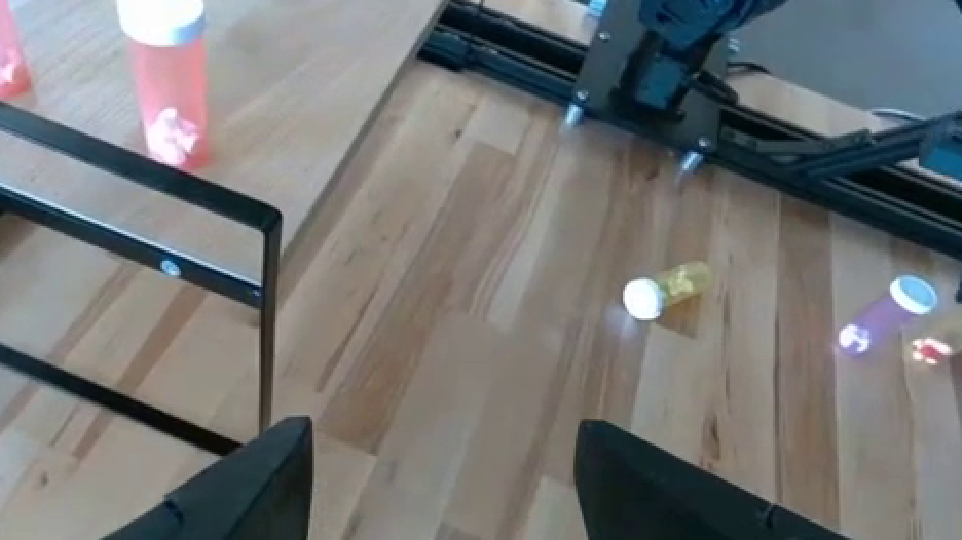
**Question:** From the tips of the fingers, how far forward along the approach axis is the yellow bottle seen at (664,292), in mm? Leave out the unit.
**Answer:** 333

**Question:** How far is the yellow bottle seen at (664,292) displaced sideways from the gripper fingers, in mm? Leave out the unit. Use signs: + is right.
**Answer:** 169

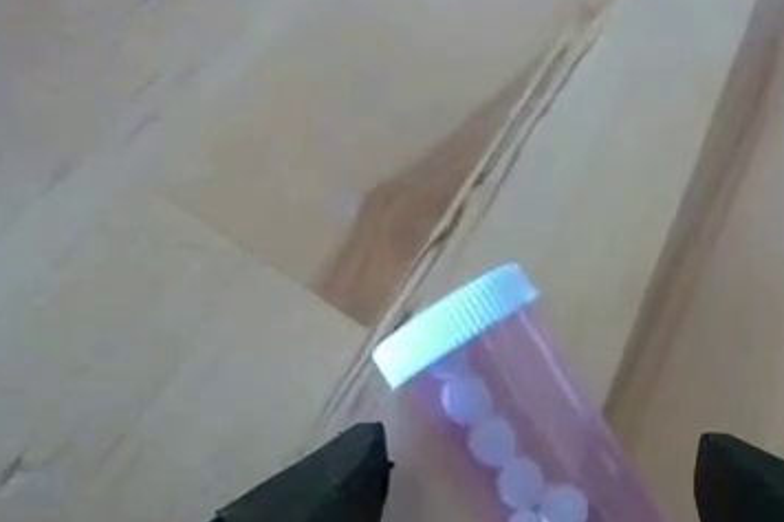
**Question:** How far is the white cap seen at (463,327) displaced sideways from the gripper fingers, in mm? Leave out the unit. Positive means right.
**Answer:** -13

